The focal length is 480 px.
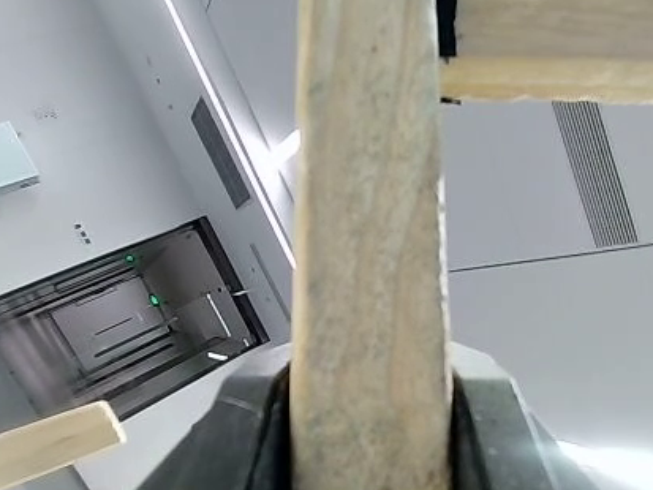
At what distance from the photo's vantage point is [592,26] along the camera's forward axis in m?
0.094

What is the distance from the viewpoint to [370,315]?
6.7 centimetres

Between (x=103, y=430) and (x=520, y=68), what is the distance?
19.6 centimetres

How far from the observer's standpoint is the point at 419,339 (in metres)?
0.065

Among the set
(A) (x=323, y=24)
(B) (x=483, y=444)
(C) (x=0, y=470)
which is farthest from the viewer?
(C) (x=0, y=470)

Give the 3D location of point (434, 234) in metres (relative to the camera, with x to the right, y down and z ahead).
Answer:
(0.016, -0.001, 0.070)

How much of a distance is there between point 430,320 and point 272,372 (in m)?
0.026

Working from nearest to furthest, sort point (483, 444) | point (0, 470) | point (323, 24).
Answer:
point (483, 444)
point (323, 24)
point (0, 470)

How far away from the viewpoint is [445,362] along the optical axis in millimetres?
64

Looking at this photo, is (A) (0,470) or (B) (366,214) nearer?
(B) (366,214)

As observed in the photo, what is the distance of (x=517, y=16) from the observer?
9.4 centimetres

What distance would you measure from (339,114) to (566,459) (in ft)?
0.190

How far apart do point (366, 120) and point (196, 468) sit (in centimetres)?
5.4

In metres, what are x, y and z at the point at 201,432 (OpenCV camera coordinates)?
(-0.016, 0.024, 0.061)

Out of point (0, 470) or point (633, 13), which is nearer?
point (633, 13)

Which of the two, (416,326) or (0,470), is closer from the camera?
(416,326)

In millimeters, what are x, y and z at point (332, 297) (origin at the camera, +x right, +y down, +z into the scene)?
(1, 8, 68)

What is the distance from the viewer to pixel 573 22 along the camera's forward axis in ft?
0.310

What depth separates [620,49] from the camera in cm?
9.4

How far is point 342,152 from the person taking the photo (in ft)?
0.246

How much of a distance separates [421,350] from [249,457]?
0.027 meters

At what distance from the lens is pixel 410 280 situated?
68 millimetres
